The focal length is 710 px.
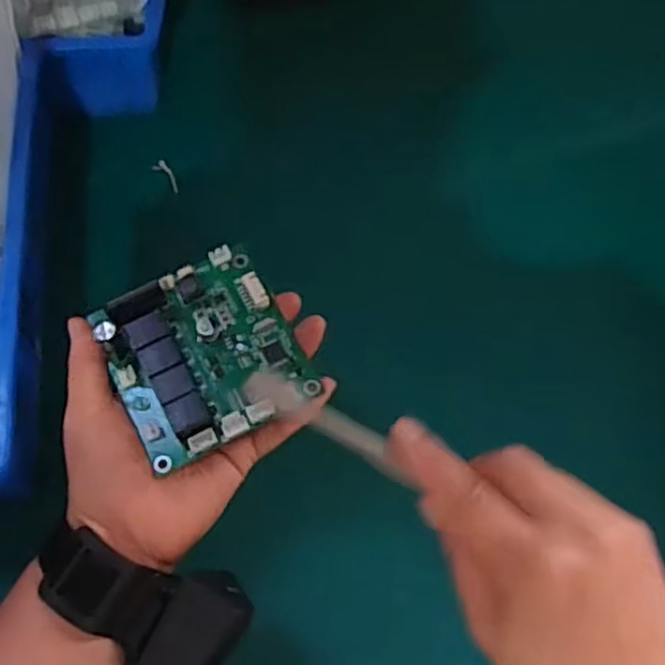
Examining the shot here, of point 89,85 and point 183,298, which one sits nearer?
point 183,298

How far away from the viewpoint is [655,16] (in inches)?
24.04

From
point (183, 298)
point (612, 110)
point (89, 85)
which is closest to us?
point (183, 298)

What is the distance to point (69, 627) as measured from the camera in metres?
0.307

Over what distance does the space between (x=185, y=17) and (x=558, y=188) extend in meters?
0.314

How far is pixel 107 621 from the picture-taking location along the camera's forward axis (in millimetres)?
311

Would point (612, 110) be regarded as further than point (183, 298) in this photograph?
Yes

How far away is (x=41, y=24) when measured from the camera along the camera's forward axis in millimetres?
447

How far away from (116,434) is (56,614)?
8.2 cm

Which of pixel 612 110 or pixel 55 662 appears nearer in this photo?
pixel 55 662

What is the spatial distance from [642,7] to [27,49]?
494 mm

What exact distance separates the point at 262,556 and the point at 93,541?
4.02 inches

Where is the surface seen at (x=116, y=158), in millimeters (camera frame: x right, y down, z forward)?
(-156, -125, 500)

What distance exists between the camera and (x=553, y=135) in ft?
1.847

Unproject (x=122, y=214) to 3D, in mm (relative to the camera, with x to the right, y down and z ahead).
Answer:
(-148, -83, 488)

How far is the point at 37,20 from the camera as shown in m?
0.445

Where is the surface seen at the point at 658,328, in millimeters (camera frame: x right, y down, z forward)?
(219, -3, 503)

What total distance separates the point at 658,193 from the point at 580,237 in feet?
0.193

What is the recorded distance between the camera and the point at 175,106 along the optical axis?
53.0cm

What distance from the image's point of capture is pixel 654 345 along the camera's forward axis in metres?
0.505

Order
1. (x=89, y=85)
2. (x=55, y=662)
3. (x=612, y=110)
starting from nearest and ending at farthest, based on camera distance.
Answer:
(x=55, y=662) < (x=89, y=85) < (x=612, y=110)

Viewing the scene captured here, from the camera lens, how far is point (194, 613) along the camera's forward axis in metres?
0.313

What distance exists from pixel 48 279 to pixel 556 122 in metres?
0.396
